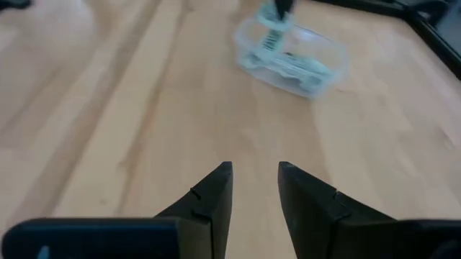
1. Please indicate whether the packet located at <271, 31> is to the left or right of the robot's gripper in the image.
right
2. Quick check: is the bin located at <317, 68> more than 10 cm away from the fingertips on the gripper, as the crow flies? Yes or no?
yes
